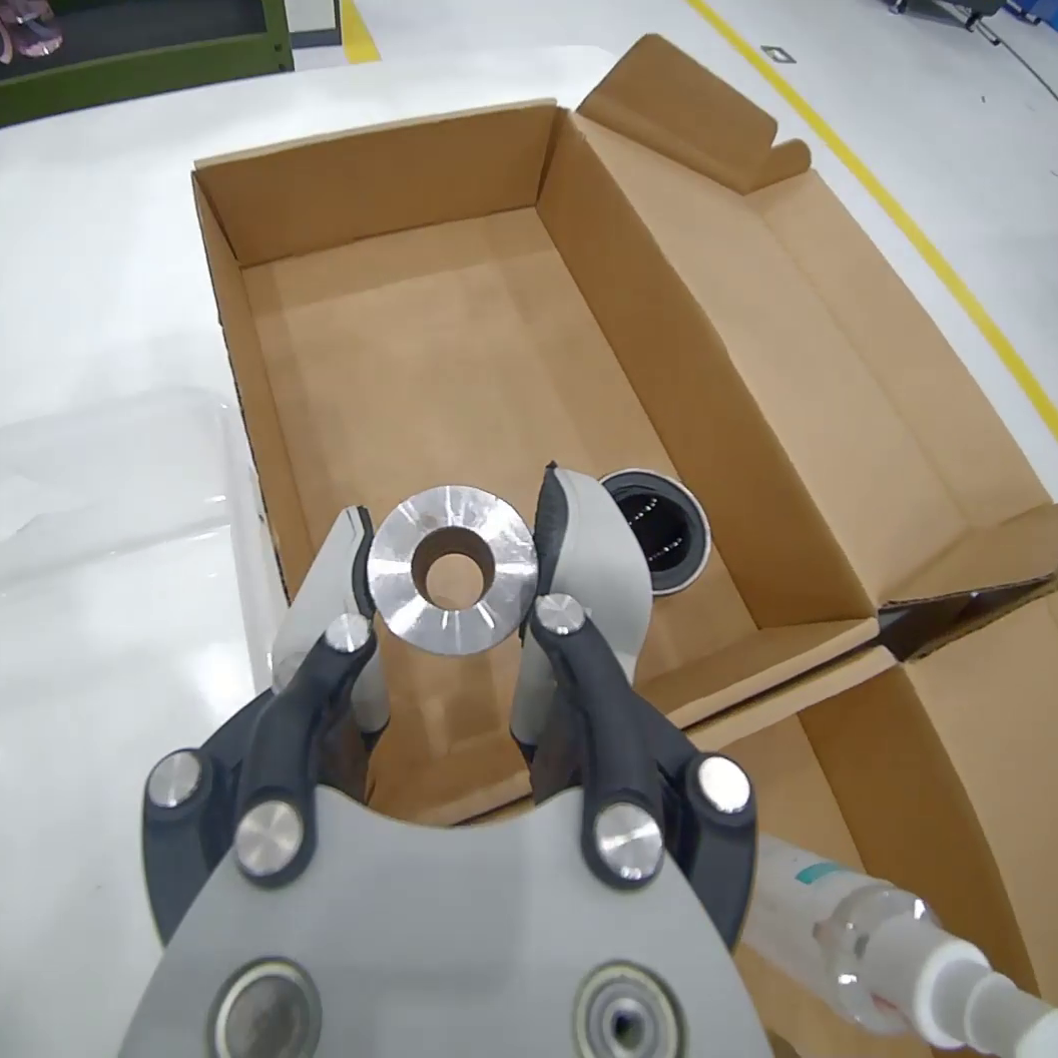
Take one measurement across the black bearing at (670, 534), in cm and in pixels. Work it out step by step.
Actual size ~ 4.9 cm
Edge pixels: (639, 469), (693, 582)
Size in the image = sqrt((693 - 639)**2 + (582 - 469)**2) = 125 px
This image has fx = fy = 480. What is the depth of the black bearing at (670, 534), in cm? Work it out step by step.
Distance from the camera = focal length * actual size / size in the image = 480 * 4.9 / 125 = 18.8 cm
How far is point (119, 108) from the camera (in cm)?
35.0
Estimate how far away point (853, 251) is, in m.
0.352
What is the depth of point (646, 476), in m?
0.192
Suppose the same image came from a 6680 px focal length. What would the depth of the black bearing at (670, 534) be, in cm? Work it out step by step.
Distance from the camera = focal length * actual size / size in the image = 6680 * 4.9 / 125 = 261.9 cm
